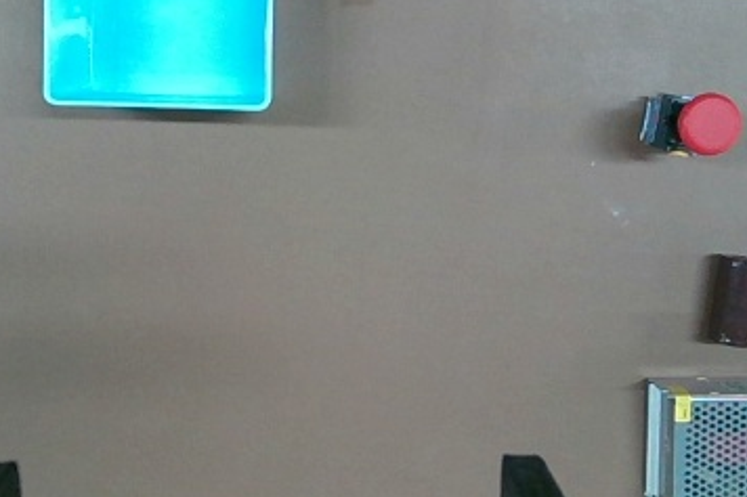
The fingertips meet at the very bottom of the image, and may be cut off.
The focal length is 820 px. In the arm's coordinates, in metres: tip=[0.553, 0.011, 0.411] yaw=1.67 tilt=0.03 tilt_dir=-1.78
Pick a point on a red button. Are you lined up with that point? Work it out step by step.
Red button: at (706, 126)
Going straight down, the gripper lands at: (321, 211)
Offset right in the image ≈ 0.239 m
Offset up in the image ≈ 0.059 m
Image right, in the arm's axes = (cos(yaw), sin(yaw)) = (cos(1.67), sin(1.67)) = (-0.099, 0.995)
Image up, in the arm's axes = (-sin(yaw), cos(yaw)) = (-0.995, -0.099)
Move = offset right * image right + offset up * image up = 0.239 * (-0.099, 0.995) + 0.059 * (-0.995, -0.099) = (-0.082, 0.232) m
New position = tip + move = (0.553, 0.011) + (-0.082, 0.232) = (0.471, 0.243) m
Length of the move = sqrt((-0.082)^2 + 0.232^2) = 0.246 m
Lined up (within 0.02 m)? 0.246 >= 0.02, so no
